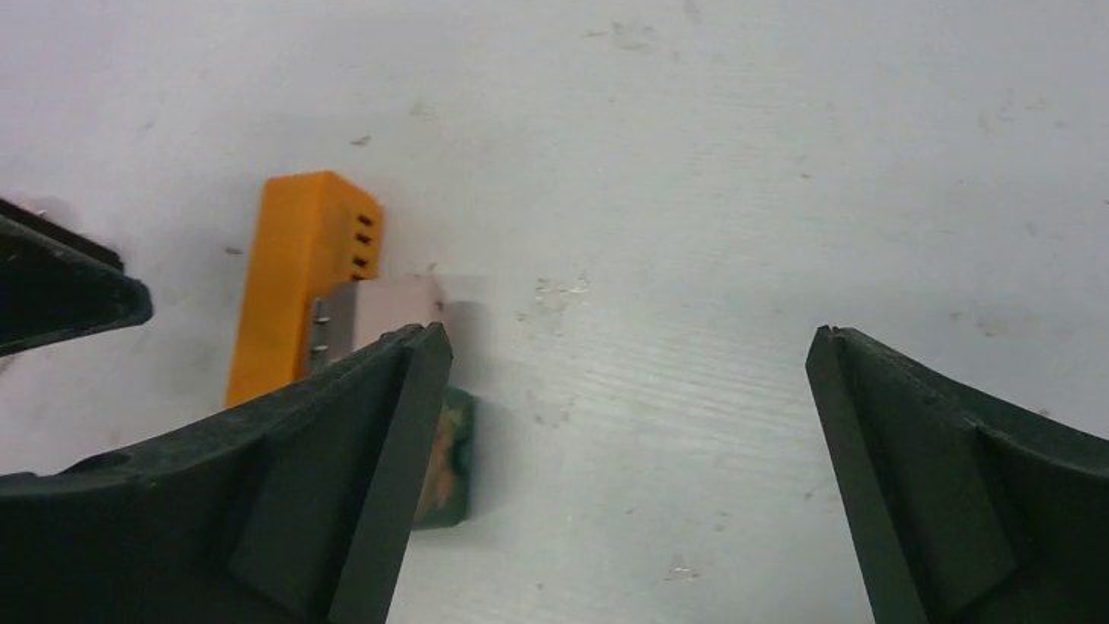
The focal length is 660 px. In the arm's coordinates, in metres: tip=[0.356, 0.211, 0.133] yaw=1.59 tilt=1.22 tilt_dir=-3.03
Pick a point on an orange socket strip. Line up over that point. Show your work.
Orange socket strip: pixel (315, 250)
Going straight down, the gripper lands at: (710, 407)
Gap right in the picture ≈ -0.166 m
Gap up in the picture ≈ 0.068 m
Picture right, in the arm's axes = (cos(yaw), sin(yaw)) = (cos(1.59), sin(1.59)) = (-0.019, 1.000)
Picture up, in the arm's axes = (-sin(yaw), cos(yaw)) = (-1.000, -0.019)
Move = gap right × picture right + gap up × picture up = -0.166 × (-0.019, 1.000) + 0.068 × (-1.000, -0.019) = (-0.065, -0.167) m
Goal = tip + move = (0.356, 0.211) + (-0.065, -0.167) = (0.291, 0.044) m
Length of the move = √((-0.065)² + (-0.167)²) = 0.179 m
Already lined up (within 0.02 m)? 0.179 ≥ 0.02, so no
